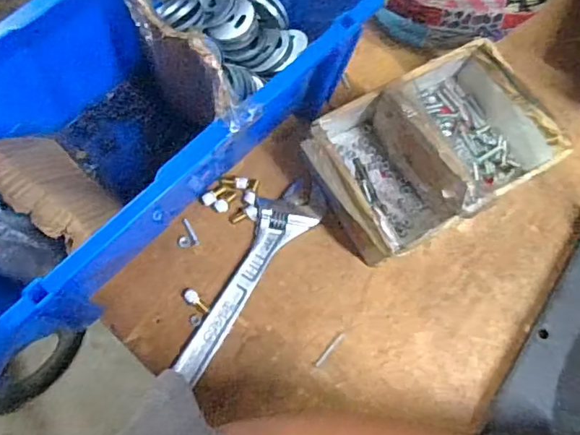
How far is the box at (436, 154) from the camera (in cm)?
54.9
